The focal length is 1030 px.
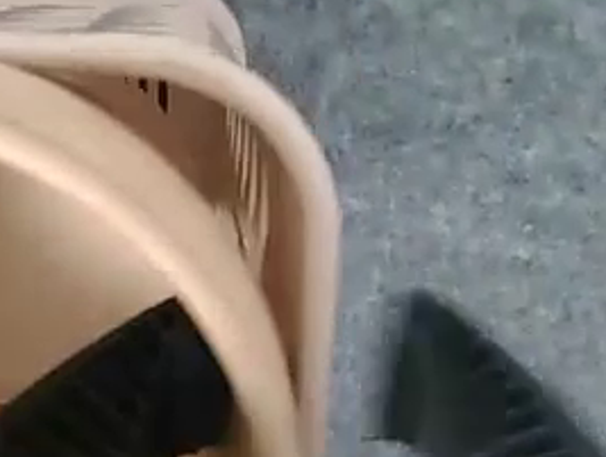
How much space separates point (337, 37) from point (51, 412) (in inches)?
6.24

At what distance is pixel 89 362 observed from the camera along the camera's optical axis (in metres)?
0.115

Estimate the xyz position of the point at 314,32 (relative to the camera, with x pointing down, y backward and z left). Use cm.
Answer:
(-4.7, -24.7, -0.3)

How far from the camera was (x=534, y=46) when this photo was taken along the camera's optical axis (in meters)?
0.252

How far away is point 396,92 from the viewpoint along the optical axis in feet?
0.827

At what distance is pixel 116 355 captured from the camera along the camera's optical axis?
11.8 centimetres

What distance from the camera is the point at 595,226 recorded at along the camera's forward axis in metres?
0.264

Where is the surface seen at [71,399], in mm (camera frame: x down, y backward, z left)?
(18, -110, 24)

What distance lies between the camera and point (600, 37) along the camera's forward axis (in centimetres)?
25.2

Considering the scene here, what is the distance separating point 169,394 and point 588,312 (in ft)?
0.581

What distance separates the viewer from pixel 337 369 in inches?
10.55

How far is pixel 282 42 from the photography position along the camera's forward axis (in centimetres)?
24.7

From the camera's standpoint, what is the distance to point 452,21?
9.78 inches

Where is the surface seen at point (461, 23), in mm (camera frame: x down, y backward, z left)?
(-50, -249, -39)
